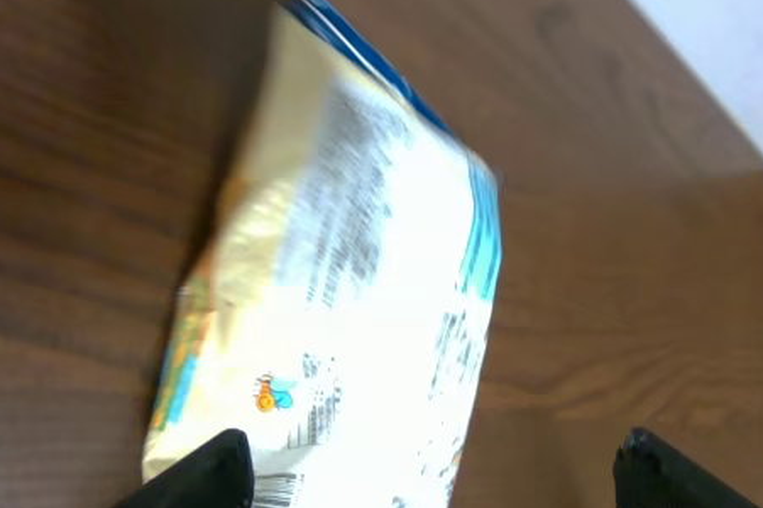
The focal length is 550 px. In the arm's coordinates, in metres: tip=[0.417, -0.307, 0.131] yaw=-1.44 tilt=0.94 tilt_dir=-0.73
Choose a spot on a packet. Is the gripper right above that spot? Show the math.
Packet: pixel (359, 300)
Going straight down, the gripper lands at: (170, 394)
Offset right in the image ≈ 0.058 m
Offset up in the image ≈ 0.032 m
Image right, in the arm's axes = (cos(yaw), sin(yaw)) = (cos(-1.44), sin(-1.44)) = (0.130, -0.991)
Image up, in the arm's axes = (-sin(yaw), cos(yaw)) = (0.991, 0.130)
Move = offset right * image right + offset up * image up = 0.058 * (0.130, -0.991) + 0.032 * (0.991, 0.130) = (0.039, -0.053) m
Target = tip + move = (0.417, -0.307) + (0.039, -0.053) = (0.456, -0.360) m
Distance to move = sqrt(0.039^2 + (-0.053)^2) = 0.066 m
Lined up (within 0.02 m)? 0.066 >= 0.02, so no
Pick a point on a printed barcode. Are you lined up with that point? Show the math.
Printed barcode: pixel (274, 502)
Going straight down, the gripper lands at: (170, 394)
Offset right in the image ≈ 0.025 m
Offset up in the image ≈ -0.033 m
Image right, in the arm's axes = (cos(yaw), sin(yaw)) = (cos(-1.44), sin(-1.44)) = (0.130, -0.991)
Image up, in the arm's axes = (-sin(yaw), cos(yaw)) = (0.991, 0.130)
Move = offset right * image right + offset up * image up = 0.025 * (0.130, -0.991) + (-0.033) * (0.991, 0.130) = (-0.029, -0.029) m
Target = tip + move = (0.417, -0.307) + (-0.029, -0.029) = (0.388, -0.336) m
Distance to move = sqrt((-0.029)^2 + (-0.029)^2) = 0.041 m
Lined up (within 0.02 m)? 0.041 >= 0.02, so no
